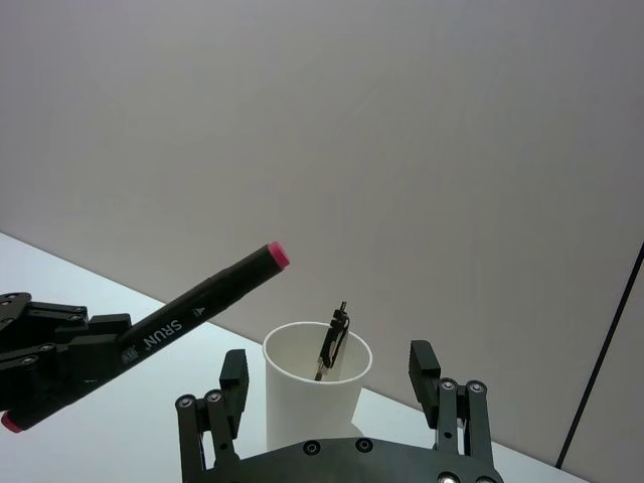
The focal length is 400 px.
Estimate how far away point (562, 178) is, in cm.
32.3
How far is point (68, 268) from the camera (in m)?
0.641
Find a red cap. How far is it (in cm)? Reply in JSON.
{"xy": [278, 254], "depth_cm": 18.4}
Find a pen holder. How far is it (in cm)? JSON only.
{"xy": [307, 408], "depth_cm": 28.4}
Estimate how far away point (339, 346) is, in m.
0.349
